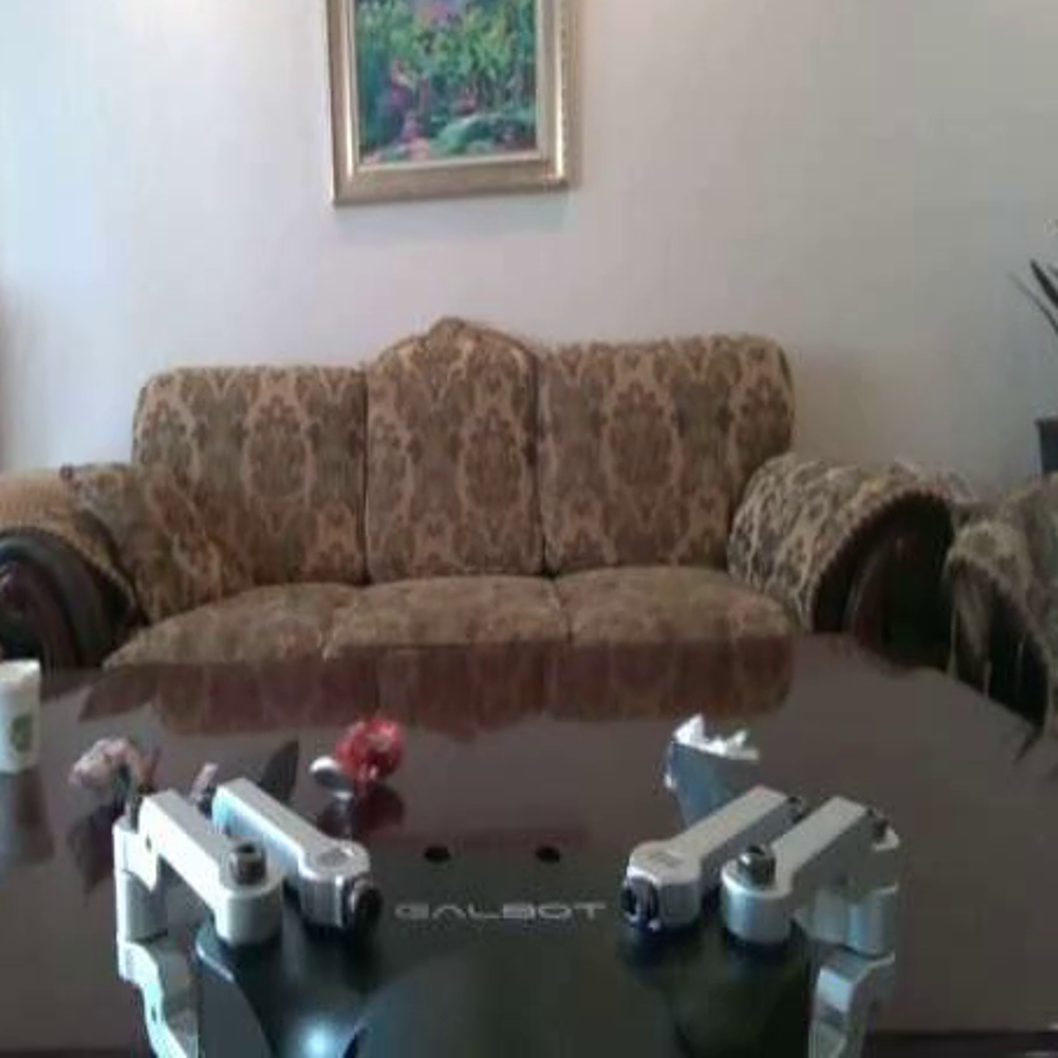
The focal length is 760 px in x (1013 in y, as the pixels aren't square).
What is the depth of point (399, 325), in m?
2.664
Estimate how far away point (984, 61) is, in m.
2.444
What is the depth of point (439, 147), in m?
2.609
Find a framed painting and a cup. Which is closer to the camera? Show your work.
Framed painting: at (446, 26), depth ≈ 255.5 cm
Cup: at (12, 683), depth ≈ 94.9 cm
Comparison: 94.9 < 255.5
Answer: cup
